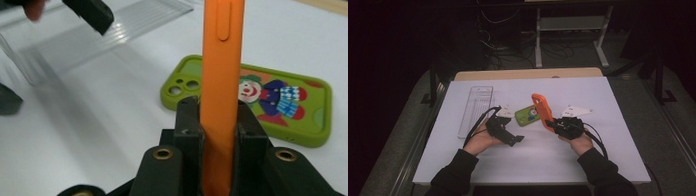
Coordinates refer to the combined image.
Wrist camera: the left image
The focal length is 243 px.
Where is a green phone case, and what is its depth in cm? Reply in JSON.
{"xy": [278, 100], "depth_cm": 21.3}
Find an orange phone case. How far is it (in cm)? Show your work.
Location: (220, 65)
Opposite edges: (200, 97), (237, 98)
Size in pixels = √((237 - 200)² + (98 - 97)²) = 37 px
True size ≈ 1.1 cm
Distance = focal length × true size / size in pixels = 243 × 1.1 / 37 = 7.2 cm
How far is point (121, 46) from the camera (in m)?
0.318
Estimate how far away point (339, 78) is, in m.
0.243
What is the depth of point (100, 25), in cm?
19.8
